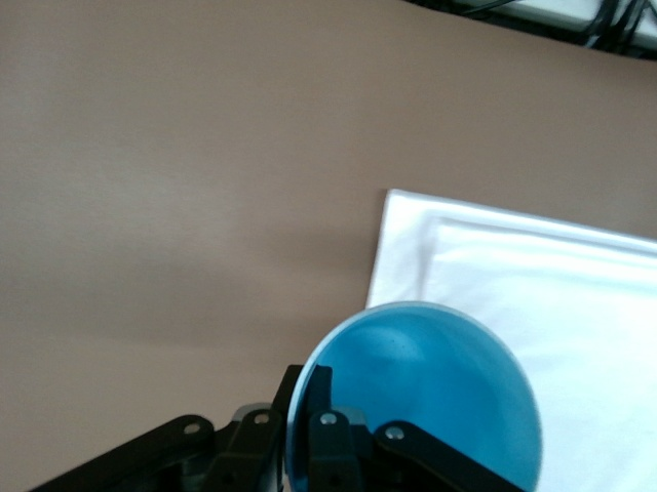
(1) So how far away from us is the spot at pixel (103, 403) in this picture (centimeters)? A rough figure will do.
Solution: Around 31 cm.
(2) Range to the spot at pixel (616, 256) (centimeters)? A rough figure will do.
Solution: Looks like 35 cm.
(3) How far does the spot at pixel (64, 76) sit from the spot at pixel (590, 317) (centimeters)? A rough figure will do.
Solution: I'd say 48 cm.
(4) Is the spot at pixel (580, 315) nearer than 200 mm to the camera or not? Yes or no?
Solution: No.
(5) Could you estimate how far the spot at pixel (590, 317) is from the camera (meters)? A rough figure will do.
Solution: It's 0.35 m away.
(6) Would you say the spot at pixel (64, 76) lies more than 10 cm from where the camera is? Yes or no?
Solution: Yes.
